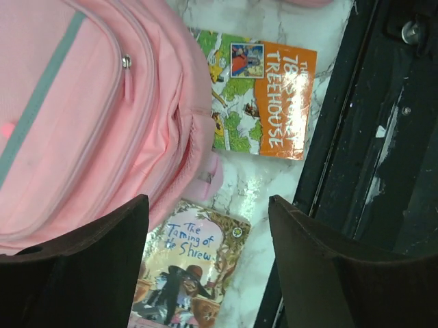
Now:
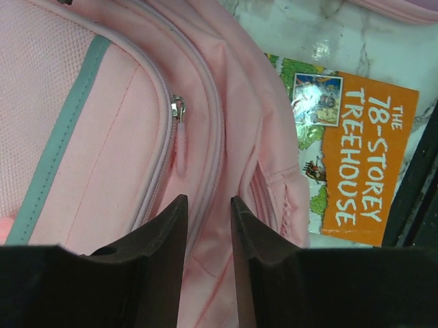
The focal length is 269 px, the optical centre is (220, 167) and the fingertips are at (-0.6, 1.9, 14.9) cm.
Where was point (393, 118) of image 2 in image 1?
[301, 70]
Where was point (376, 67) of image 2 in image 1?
[291, 38]
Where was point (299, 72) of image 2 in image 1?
[233, 42]
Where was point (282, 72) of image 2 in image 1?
[221, 43]
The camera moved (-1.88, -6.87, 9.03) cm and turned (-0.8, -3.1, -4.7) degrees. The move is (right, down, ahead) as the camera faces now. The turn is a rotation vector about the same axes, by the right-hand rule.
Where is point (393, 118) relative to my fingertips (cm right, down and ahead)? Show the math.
In image 1: (301, 70)
Lens distortion: small
With the camera's turn undone = (301, 70) rotated by (0.8, 3.1, 4.7) degrees = (326, 72)
Parallax in x = 326 - 393 = -67 px
Pixels from centre = 326 - 220 = 106 px
Depth = (focal length × move right - pixels from centre × move ahead) / parallax = (269 × (-1.88) - 106 × 9.03) / (-67) = (-505.72 - 957.18) / (-67) = -1462.9 / (-67) = 21.8 cm
Right of the camera ≈ 14.2 cm
Down from the camera ≈ -4.0 cm
From the fingertips = (right, down, depth) - fingertips = (14.2, -4.0, 21.8) - (-0.6, 1.9, 14.9) = (14.8, -5.9, 6.9) cm
Between the fingers? no
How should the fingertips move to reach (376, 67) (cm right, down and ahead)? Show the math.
In image 1: (291, 38)
Lens distortion: small
With the camera's turn undone = (291, 38) rotated by (0.8, 3.1, 4.7) degrees = (318, 38)
Parallax in x = 318 - 376 = -58 px
Pixels from centre = 318 - 220 = 98 px
Depth = (focal length × move right - pixels from centre × move ahead) / parallax = (269 × (-1.88) - 98 × 9.03) / (-58) = (-505.72 - 884.94) / (-58) = -1390.66 / (-58) = 24.0 cm
Right of the camera ≈ 14.1 cm
Down from the camera ≈ -9.0 cm
From the fingertips = (right, down, depth) - fingertips = (14.1, -9.0, 24.0) - (-0.6, 1.9, 14.9) = (14.7, -10.9, 9.1) cm
Between the fingers? no
